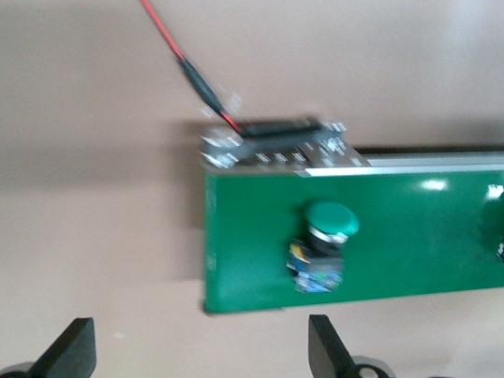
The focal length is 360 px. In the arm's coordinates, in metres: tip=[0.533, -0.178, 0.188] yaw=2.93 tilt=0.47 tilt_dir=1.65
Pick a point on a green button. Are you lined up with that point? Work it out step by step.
Green button: at (329, 216)
Going straight down, the gripper lands at: (182, 147)
Offset right in the image ≈ 0.112 m
Offset up in the image ≈ -0.035 m
Image right, in the arm's axes = (cos(yaw), sin(yaw)) = (cos(2.93), sin(2.93)) = (-0.978, 0.210)
Image up, in the arm's axes = (-sin(yaw), cos(yaw)) = (-0.210, -0.978)
Move = offset right × image right + offset up × image up = 0.112 × (-0.978, 0.210) + (-0.035) × (-0.210, -0.978) = (-0.102, 0.058) m
New position = tip + move = (0.533, -0.178) + (-0.102, 0.058) = (0.431, -0.120) m
Length of the move = √((-0.102)² + 0.058²) = 0.117 m
Lined up (within 0.02 m)? 0.117 ≥ 0.02, so no
